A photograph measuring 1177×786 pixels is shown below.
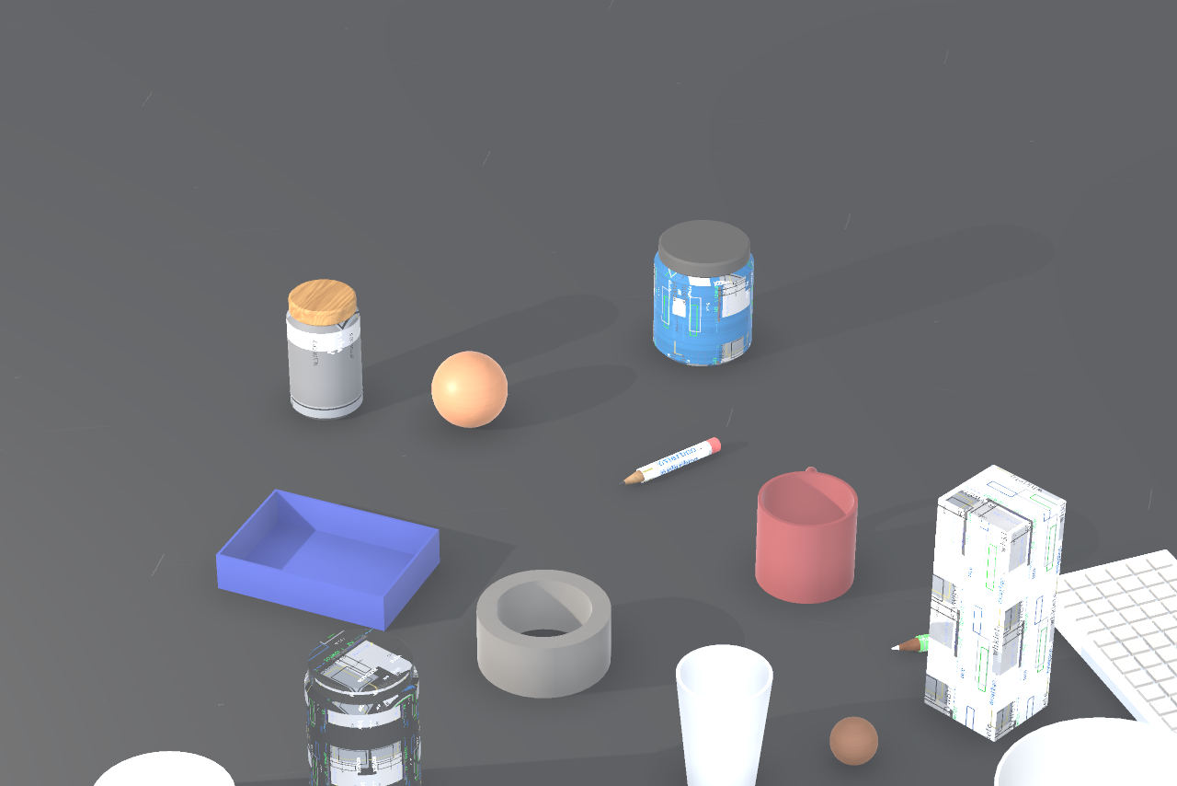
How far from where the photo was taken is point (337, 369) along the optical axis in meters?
2.976

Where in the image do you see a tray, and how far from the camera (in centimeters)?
(328,559), 282.4 centimeters

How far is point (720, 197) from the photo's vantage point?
335.1cm

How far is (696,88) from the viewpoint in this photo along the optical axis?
11.638 feet

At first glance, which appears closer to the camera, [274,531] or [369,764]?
[369,764]

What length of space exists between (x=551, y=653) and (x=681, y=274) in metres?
0.510

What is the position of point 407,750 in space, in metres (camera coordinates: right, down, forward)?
(-0.131, 0.259, 2.487)

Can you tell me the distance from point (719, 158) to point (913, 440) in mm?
537

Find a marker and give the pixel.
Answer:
(674, 461)

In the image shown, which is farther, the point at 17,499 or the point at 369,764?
the point at 17,499

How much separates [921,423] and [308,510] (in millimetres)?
552

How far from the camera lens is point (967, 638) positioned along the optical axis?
2600mm

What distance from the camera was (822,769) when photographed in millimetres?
2596

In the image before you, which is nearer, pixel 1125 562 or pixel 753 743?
pixel 753 743

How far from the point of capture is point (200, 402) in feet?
9.951

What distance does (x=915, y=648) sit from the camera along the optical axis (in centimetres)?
271.6

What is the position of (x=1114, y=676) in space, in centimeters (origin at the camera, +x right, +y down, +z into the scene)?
(41.0, 22.1, 267.2)

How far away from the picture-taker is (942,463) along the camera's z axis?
2.953 metres

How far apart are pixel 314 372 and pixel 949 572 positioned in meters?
0.660
